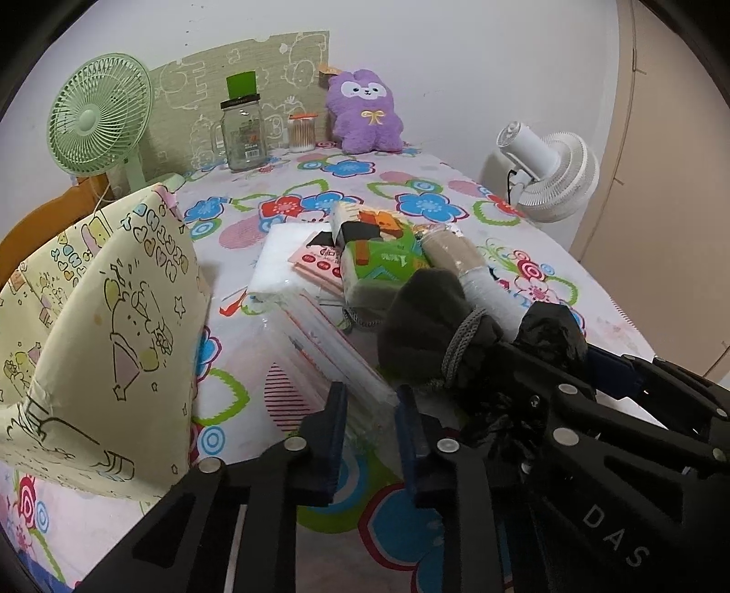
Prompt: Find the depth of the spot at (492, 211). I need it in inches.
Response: That's 11.6 in.

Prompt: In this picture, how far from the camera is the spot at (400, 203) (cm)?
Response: Approximately 29.4 cm.

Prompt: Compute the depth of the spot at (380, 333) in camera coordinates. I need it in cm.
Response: Roughly 13.0 cm from the viewpoint.

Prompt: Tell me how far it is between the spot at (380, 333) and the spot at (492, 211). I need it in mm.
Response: Just about 255 mm.

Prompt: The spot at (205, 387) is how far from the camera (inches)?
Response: Around 5.5 in.

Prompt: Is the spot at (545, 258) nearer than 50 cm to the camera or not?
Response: Yes

